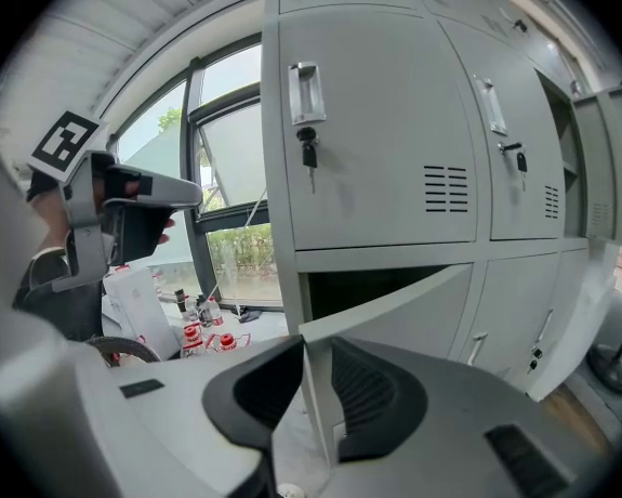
farther from viewpoint the spot at x=365, y=214 vs the spot at x=232, y=273: the spot at x=232, y=273
the spot at x=243, y=127-to-spot at x=209, y=273 depth gap: 21.3 centimetres
the spot at x=213, y=352 minus the spot at x=273, y=141 depth: 43.3 centimetres
